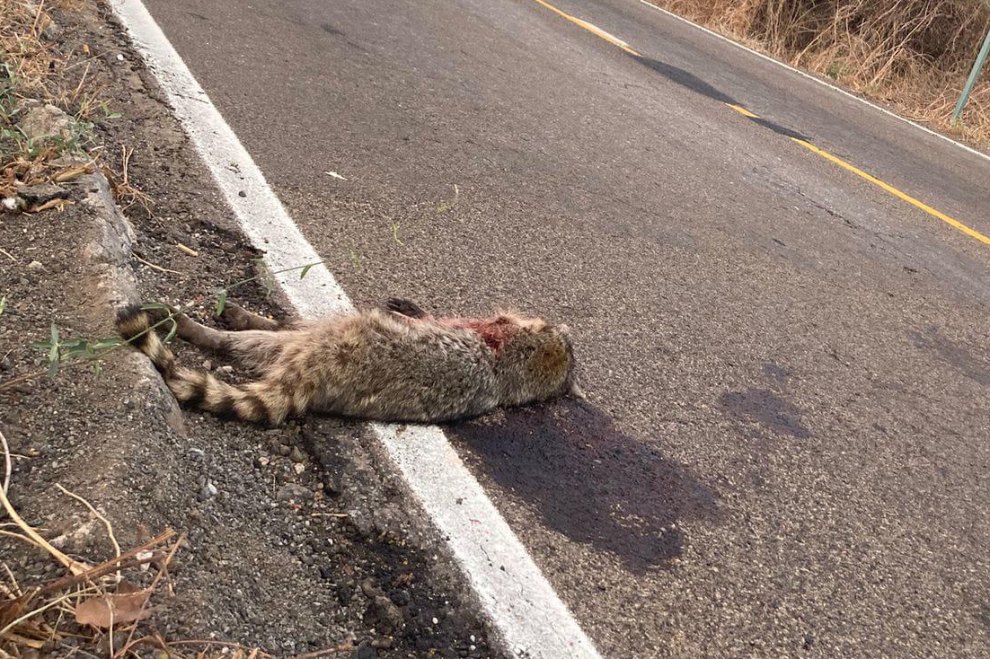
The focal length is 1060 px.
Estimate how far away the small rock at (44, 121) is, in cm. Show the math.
Opposite edges: (18, 123), (70, 123)
Real span ≈ 18.1 cm
Span in the image = 70 - 18 = 52 px
Distance = focal length * real span / span in the image = 1060 * 18.1 / 52 = 369.0 cm
